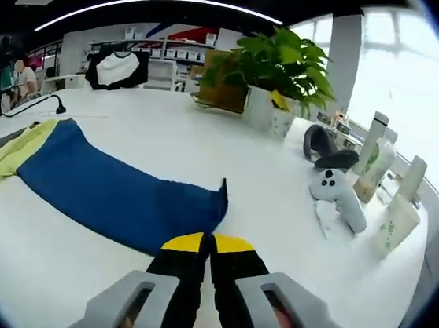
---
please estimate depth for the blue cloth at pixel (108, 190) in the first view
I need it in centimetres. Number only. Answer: 15.0
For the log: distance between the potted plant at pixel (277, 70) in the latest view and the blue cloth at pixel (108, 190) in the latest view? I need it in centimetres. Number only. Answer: 48.1
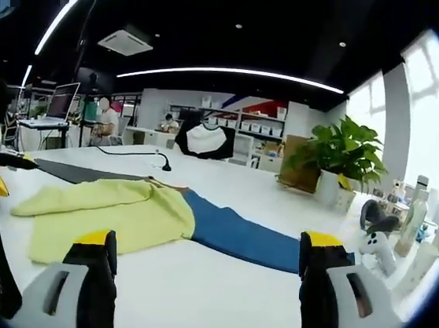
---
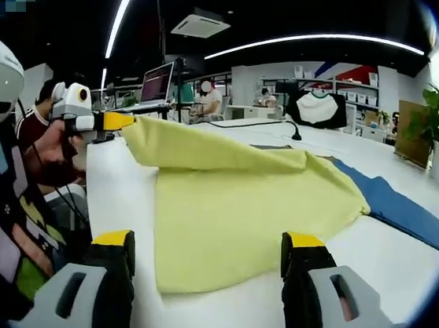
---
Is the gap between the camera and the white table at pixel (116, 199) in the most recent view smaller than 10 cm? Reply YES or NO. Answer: NO
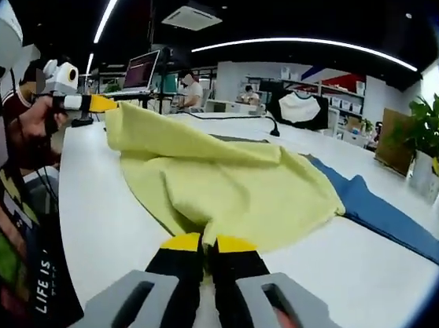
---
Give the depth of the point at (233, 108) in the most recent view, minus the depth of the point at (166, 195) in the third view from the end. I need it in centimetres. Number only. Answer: 321.2
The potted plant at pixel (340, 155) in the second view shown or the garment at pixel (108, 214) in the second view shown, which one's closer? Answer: garment
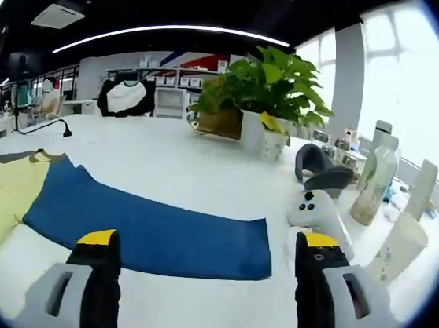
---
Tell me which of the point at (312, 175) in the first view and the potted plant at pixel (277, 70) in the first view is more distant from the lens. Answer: potted plant at pixel (277, 70) in the first view
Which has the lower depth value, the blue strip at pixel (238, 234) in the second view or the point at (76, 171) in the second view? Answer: blue strip at pixel (238, 234) in the second view
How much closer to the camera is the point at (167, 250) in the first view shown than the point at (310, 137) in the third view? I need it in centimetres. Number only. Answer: 51.1
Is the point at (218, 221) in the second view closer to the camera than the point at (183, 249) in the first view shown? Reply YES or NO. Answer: NO
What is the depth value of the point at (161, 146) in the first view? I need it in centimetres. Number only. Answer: 27.8
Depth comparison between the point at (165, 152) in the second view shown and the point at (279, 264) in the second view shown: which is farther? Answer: point at (165, 152) in the second view shown
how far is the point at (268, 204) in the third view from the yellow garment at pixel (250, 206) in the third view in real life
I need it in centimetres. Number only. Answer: 2.4
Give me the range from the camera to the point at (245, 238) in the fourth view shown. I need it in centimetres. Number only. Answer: 13.0
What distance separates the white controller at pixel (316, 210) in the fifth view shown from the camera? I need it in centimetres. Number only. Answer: 18.5
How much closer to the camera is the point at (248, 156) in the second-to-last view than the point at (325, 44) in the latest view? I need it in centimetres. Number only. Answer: 167.7
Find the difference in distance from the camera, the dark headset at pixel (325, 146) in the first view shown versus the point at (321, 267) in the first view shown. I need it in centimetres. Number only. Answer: 26.1
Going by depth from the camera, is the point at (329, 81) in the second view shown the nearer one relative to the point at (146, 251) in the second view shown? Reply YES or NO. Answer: NO
